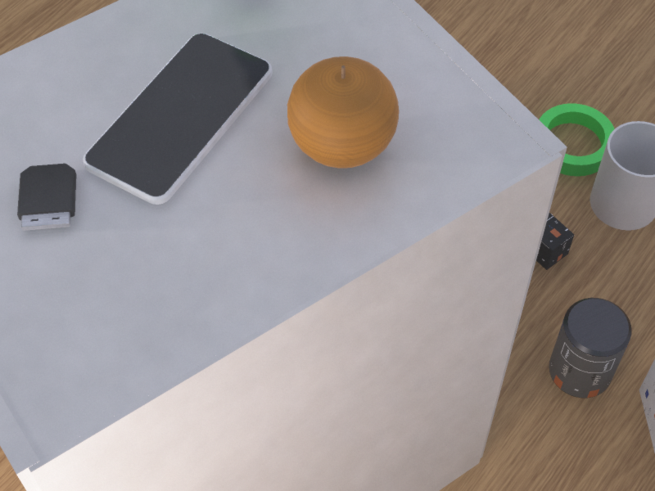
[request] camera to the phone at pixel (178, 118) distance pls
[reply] 0.80 meters
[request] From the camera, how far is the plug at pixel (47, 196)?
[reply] 0.76 meters
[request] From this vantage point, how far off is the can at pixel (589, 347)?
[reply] 1.21 meters
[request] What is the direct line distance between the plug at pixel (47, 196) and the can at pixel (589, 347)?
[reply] 0.67 meters
